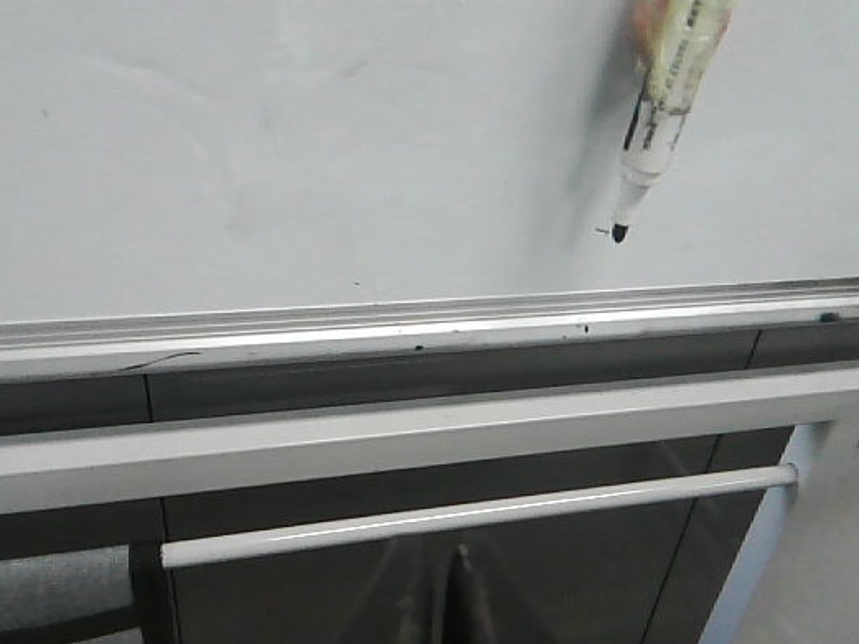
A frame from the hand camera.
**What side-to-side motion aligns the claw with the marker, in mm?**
Right 68 mm

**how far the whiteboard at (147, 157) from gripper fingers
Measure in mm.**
About 163 mm

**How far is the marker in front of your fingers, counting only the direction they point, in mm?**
About 141 mm

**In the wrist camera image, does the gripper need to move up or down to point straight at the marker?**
Up

